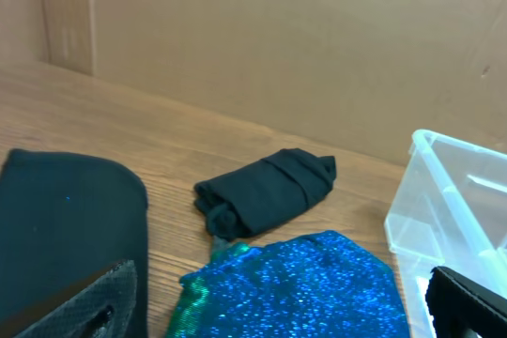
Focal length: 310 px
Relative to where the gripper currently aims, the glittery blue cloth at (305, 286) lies 1.8 cm to the right and 9.8 cm down.
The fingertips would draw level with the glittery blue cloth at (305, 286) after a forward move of 8.7 cm.
